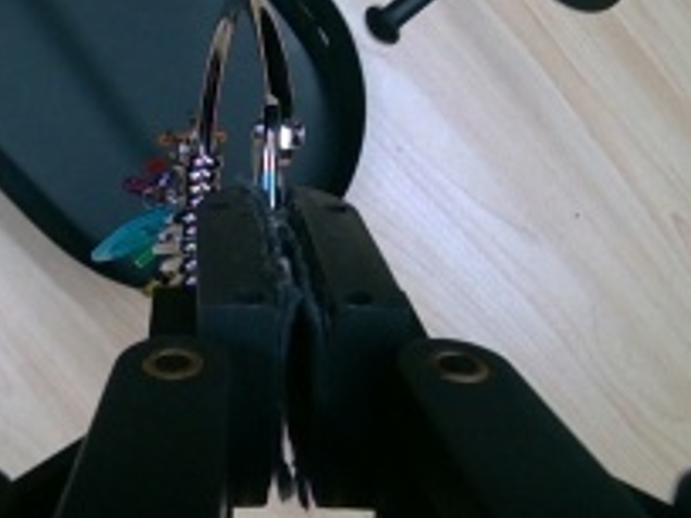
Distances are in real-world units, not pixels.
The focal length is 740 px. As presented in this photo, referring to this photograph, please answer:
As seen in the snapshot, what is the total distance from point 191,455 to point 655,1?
0.395 meters

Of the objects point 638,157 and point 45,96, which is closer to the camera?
point 45,96

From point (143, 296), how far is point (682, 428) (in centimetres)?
28.1

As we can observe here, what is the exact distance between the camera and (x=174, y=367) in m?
0.073

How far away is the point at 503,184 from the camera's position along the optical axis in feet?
1.223

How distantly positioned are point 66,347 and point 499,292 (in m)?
0.207

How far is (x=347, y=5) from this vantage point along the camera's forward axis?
34.2 centimetres

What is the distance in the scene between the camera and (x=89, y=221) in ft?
1.021

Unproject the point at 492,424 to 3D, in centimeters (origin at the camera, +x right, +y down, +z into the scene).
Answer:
(1.3, 1.5, 7.0)

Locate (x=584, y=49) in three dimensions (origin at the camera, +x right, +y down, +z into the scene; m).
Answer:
(0.114, -0.103, 0.380)

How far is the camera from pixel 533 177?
378 millimetres

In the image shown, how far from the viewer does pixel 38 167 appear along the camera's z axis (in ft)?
0.996

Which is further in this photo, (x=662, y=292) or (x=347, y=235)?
(x=662, y=292)

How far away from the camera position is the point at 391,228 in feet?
1.170

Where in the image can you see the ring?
(245,96)

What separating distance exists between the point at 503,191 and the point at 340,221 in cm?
27.7

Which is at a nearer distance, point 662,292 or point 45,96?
point 45,96

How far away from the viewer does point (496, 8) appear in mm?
365
